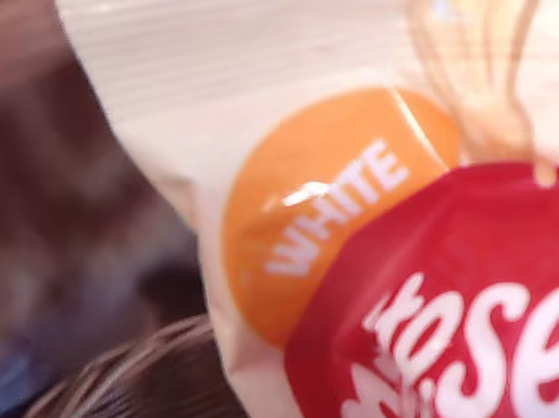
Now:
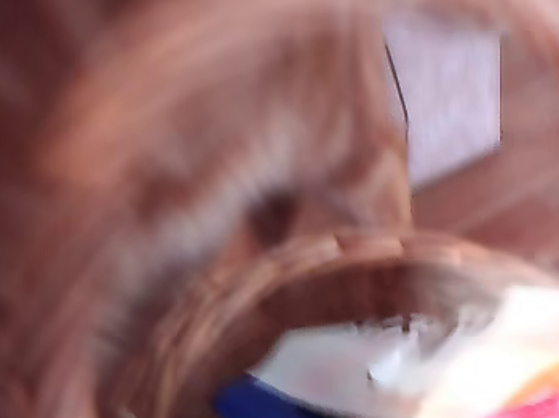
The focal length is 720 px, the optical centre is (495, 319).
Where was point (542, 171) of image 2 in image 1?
hidden
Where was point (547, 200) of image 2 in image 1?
hidden
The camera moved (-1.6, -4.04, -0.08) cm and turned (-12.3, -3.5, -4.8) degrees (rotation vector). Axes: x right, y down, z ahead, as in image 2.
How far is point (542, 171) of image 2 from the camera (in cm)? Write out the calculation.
In image 1: hidden, so can't triangulate
Estimated depth ≈ 54.4 cm
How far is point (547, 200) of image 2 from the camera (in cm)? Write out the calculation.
In image 1: hidden, so can't triangulate
Estimated depth ≈ 51.9 cm
